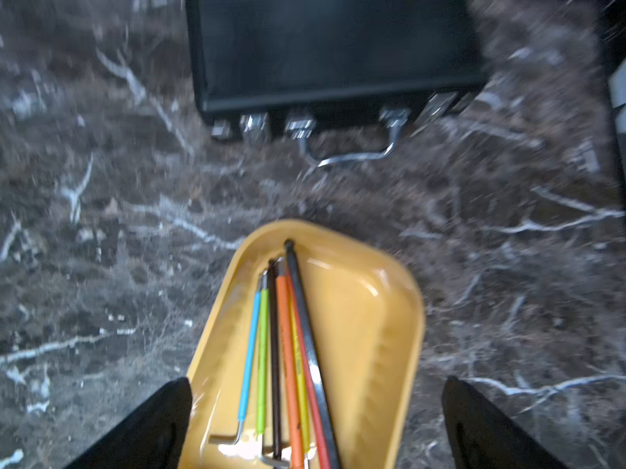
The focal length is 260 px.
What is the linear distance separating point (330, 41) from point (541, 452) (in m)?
0.292

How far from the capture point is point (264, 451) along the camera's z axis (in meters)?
0.237

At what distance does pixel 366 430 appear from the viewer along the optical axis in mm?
230

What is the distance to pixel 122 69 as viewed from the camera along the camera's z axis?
0.302 meters

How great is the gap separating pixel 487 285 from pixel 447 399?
9.37 inches

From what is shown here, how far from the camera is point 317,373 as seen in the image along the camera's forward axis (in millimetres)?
228

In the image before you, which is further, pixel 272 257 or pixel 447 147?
pixel 447 147

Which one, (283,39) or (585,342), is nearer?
(283,39)

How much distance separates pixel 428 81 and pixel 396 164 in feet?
0.260

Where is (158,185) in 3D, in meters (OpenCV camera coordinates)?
(-0.164, -0.048, 0.281)

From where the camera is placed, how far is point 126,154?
0.935ft

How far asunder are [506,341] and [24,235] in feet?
1.657

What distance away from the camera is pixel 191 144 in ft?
0.952

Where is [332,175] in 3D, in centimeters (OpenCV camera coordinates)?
(2.2, -6.0, 29.1)

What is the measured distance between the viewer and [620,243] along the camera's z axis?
29.7 cm

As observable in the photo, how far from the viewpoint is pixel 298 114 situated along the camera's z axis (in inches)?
10.02

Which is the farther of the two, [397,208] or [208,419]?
[397,208]

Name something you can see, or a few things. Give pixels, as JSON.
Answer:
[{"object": "box", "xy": [409, 325]}]
